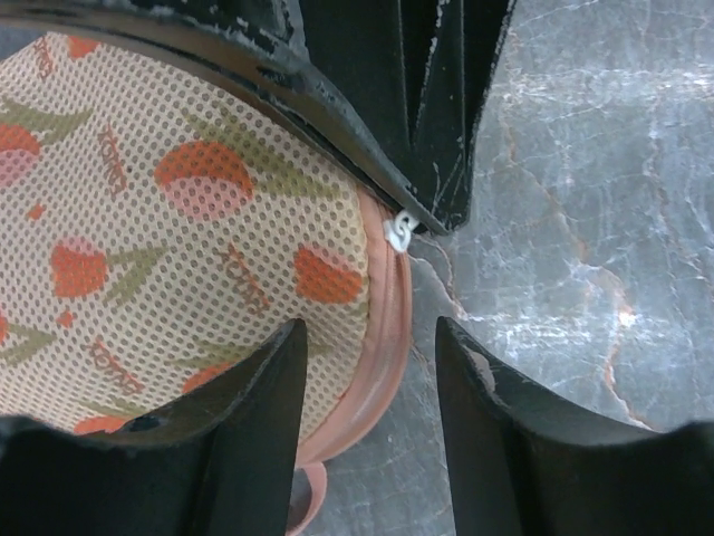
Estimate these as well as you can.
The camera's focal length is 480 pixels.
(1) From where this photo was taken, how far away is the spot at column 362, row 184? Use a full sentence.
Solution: The spot at column 362, row 184 appears at a camera distance of 12.6 centimeters.
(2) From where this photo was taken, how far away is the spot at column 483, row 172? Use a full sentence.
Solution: The spot at column 483, row 172 appears at a camera distance of 19.2 centimeters.
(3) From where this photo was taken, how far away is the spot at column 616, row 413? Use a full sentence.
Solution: The spot at column 616, row 413 appears at a camera distance of 19.7 centimeters.
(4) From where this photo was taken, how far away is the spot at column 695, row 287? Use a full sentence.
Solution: The spot at column 695, row 287 appears at a camera distance of 18.5 centimeters.
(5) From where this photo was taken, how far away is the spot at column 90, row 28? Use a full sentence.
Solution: The spot at column 90, row 28 appears at a camera distance of 6.4 centimeters.
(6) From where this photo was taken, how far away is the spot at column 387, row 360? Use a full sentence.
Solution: The spot at column 387, row 360 appears at a camera distance of 15.0 centimeters.
